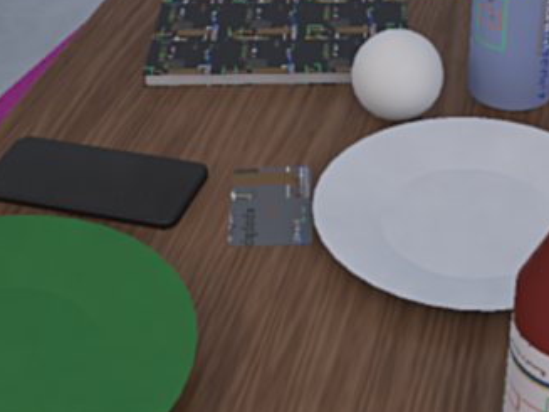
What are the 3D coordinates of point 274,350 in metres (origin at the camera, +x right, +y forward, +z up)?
(0.000, 0.683, -0.083)

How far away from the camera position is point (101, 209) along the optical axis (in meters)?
0.786

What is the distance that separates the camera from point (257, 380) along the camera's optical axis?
66.4 centimetres

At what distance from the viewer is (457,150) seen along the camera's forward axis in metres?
0.819

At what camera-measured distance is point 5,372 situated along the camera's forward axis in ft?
2.213

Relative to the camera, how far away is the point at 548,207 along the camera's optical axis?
77.1 centimetres

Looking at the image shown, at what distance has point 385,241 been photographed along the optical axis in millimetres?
750

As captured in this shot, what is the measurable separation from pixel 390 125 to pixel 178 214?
0.601ft

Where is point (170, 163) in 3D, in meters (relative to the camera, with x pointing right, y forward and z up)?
(-0.072, 0.824, 0.029)

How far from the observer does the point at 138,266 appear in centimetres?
72.4

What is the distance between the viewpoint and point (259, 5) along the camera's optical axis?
1.003 metres

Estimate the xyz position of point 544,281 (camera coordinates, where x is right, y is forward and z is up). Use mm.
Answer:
(116, 505, -33)

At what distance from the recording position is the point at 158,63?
931 mm
